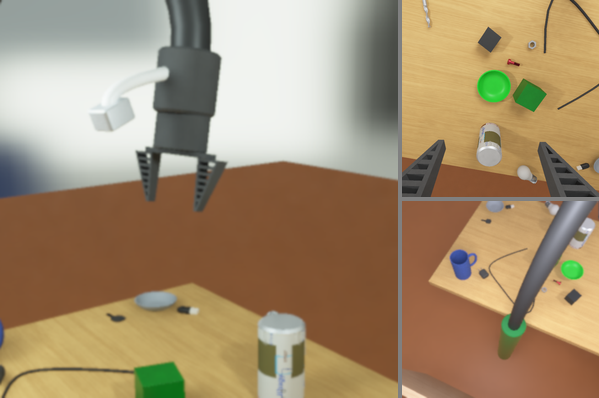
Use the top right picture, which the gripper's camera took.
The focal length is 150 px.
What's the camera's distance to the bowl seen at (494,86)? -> The camera is 42.6cm from the bowl seen at (494,86).
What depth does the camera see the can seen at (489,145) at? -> About 36.3cm.
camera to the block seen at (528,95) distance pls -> Depth: 38.3cm.
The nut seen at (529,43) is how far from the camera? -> 38.5cm.
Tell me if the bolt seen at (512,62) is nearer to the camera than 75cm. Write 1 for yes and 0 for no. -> 1
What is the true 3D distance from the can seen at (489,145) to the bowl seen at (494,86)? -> Just about 16.5cm.
